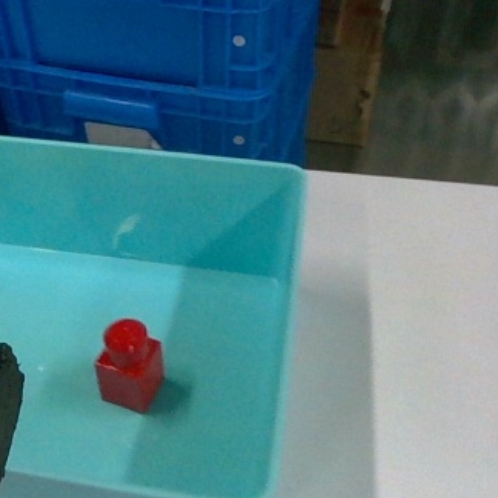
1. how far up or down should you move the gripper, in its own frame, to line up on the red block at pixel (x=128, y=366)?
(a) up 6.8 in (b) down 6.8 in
b
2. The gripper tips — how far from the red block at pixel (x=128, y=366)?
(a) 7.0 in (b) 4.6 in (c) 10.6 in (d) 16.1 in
c
